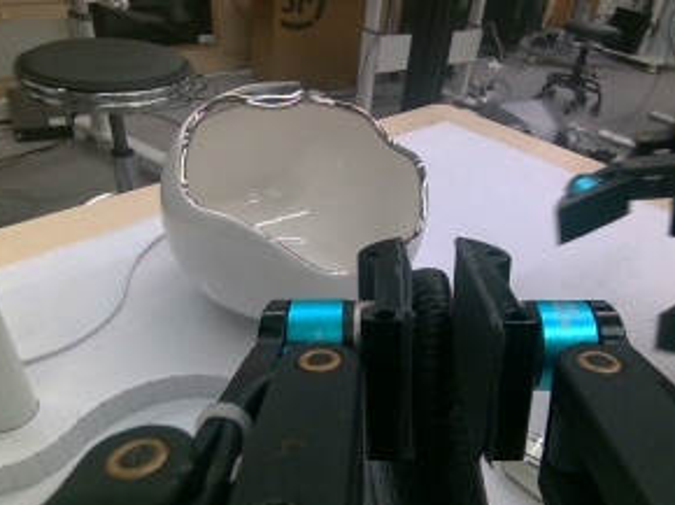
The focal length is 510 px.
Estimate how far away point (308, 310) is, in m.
0.089
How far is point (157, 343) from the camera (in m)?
0.250
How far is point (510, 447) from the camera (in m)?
0.087
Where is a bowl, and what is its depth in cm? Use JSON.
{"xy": [292, 185], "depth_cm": 31.4}
